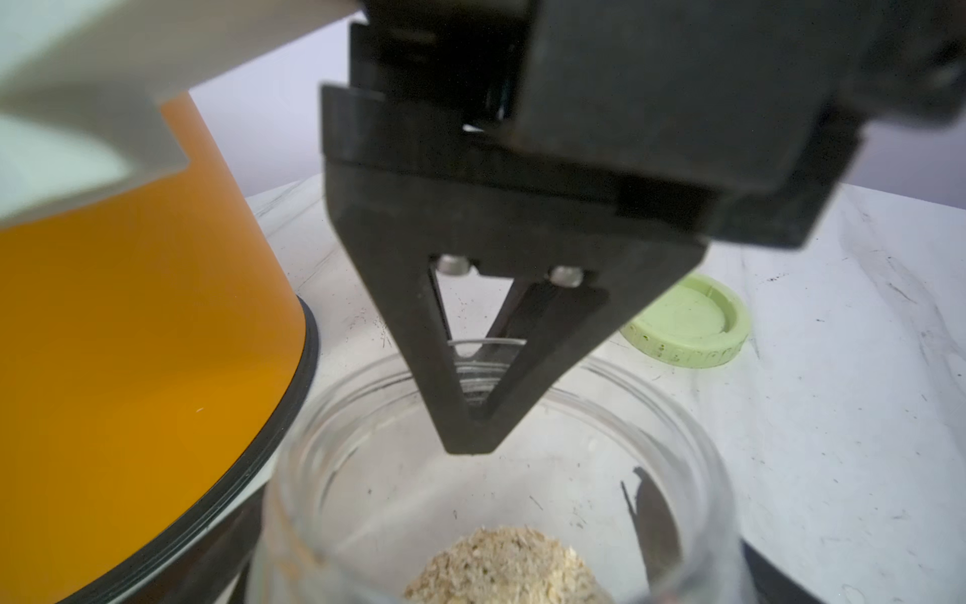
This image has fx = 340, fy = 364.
**To get the pale green lid centred in the shot as soon as possible, should the camera turn left or right?**
Right.

**In a per-half count of items, which half's total, left or right, does the pale green lid not add to?**
Left.

